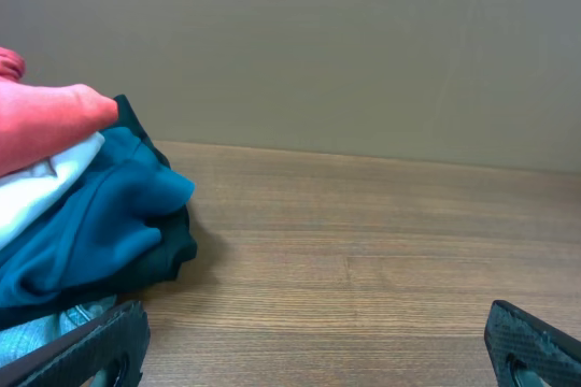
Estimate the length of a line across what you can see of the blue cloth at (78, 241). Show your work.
Physical size ≈ 14.9 cm
Opposite edges: (21, 304), (156, 158)
Apparent size = √((156 − 21)² + (304 − 158)²) = 199 px
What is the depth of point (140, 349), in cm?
9.2
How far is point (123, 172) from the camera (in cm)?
27.2
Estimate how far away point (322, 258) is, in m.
0.38
